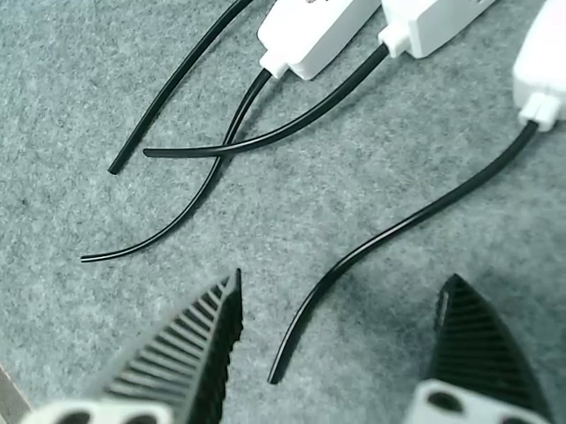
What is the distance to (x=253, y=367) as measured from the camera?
15.2 cm

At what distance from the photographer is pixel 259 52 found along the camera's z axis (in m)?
0.18

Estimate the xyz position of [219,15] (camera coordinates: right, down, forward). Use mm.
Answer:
(-26, -93, 195)

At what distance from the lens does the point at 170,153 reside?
0.18 m

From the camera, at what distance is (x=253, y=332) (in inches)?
6.09

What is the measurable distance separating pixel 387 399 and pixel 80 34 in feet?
0.79

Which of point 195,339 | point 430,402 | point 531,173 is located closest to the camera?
point 430,402

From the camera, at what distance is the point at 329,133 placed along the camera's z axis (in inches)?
6.25

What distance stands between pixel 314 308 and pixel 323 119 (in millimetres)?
74

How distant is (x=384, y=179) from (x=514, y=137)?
0.04 metres

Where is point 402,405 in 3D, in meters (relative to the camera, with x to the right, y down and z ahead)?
(0.042, 0.065, 0.133)

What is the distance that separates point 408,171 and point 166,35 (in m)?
0.14

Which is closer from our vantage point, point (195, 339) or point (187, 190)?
point (195, 339)

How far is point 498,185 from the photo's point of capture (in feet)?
0.44

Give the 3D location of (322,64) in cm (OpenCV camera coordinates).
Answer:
(1.9, -5.8, 16.2)

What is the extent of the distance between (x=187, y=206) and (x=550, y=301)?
5.35 inches

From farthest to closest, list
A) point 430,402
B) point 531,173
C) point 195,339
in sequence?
point 531,173 → point 195,339 → point 430,402

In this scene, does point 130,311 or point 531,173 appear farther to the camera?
point 130,311

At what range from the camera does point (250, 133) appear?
173 millimetres

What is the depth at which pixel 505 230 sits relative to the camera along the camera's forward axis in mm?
131

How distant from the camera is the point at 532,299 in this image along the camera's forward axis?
125mm

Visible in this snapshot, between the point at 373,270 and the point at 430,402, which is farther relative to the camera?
the point at 373,270

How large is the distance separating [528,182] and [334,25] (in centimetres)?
8.7
